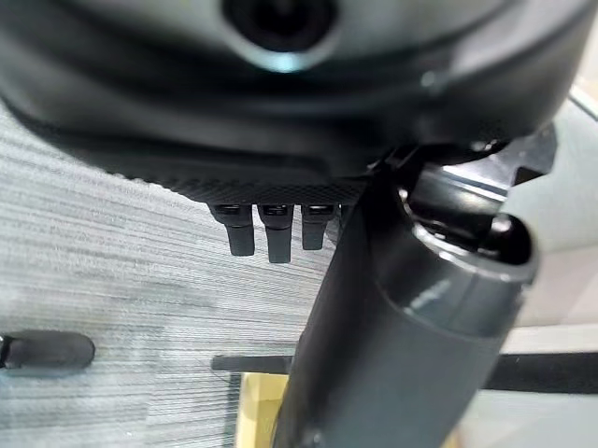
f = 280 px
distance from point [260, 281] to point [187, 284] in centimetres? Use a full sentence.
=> The direct distance between point [260, 281] and point [187, 284] works out to 16.6 centimeters.
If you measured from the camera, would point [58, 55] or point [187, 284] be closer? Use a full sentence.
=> Of point [58, 55] and point [187, 284], the shallower in depth is point [58, 55].
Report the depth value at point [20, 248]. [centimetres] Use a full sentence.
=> Point [20, 248] lies at roughly 46.9 centimeters from the camera.
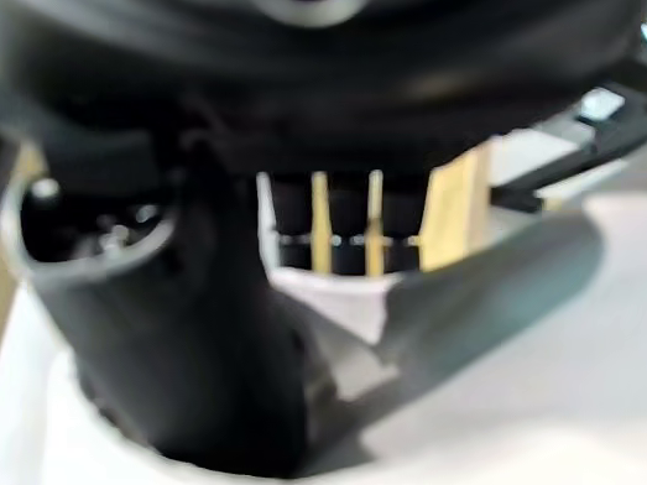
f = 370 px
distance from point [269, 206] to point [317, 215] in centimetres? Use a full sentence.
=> The direct distance between point [269, 206] and point [317, 215] works out to 2.4 centimeters.
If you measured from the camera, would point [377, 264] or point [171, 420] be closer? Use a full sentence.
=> Of point [377, 264] and point [171, 420], the shallower in depth is point [171, 420].
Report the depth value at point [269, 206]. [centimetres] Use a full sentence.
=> Point [269, 206] lies at roughly 15.9 centimeters from the camera.
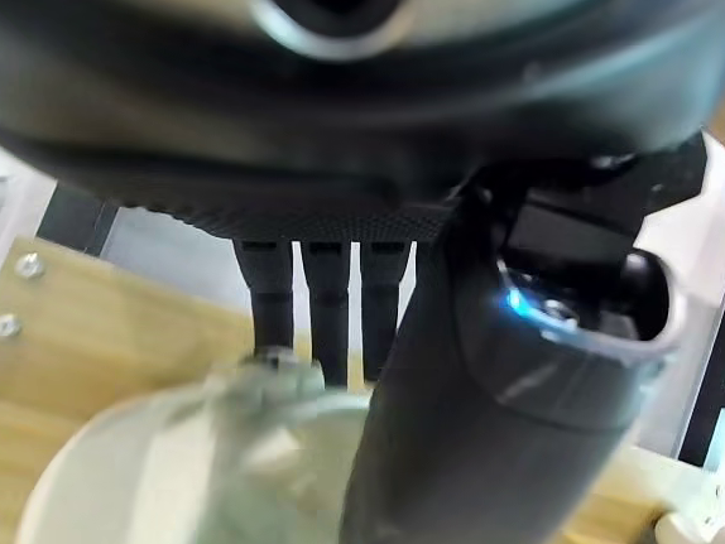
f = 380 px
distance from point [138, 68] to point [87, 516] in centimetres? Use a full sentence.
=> The direct distance between point [138, 68] and point [87, 516] works out to 15.7 centimeters.
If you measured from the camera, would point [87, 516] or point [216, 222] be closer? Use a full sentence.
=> Of point [87, 516] and point [216, 222], the shallower in depth is point [216, 222].
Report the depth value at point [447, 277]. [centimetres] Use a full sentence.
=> Point [447, 277] lies at roughly 6.2 centimeters from the camera.
